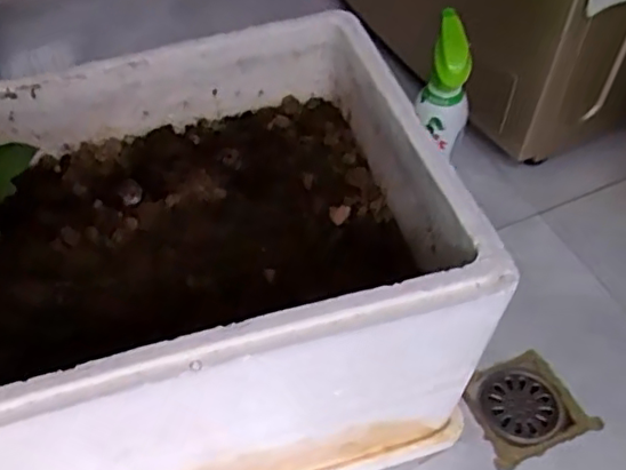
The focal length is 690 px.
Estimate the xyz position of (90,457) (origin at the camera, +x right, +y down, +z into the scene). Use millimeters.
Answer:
(-168, 167, 492)

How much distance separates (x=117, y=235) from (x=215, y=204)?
0.100 m

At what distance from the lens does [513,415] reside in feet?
2.482

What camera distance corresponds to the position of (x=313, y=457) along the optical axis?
63.6 centimetres

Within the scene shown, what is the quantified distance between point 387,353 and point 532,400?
12.40 inches

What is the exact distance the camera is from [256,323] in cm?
46.1

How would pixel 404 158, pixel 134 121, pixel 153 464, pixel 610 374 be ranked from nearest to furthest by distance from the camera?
pixel 153 464 < pixel 404 158 < pixel 134 121 < pixel 610 374

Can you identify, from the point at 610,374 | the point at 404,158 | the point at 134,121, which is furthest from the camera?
the point at 610,374

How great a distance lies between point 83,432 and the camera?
1.505 ft

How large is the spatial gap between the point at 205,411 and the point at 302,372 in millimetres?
77

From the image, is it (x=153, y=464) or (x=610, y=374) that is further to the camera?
(x=610, y=374)

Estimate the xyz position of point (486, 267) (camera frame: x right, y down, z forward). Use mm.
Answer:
(121, 25, 505)

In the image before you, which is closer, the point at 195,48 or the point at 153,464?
the point at 153,464

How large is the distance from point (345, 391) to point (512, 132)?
0.548 meters

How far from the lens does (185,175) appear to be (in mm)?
674

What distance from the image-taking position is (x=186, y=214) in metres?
0.636

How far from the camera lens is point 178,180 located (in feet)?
2.209

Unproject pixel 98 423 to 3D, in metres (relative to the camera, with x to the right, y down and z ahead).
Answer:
(-0.148, 0.130, 0.453)

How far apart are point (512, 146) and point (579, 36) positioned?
6.60 inches

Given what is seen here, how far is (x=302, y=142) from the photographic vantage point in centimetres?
71.9

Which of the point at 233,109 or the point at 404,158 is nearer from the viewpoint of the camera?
the point at 404,158

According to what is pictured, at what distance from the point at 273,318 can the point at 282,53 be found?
1.050ft

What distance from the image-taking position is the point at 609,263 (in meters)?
0.905
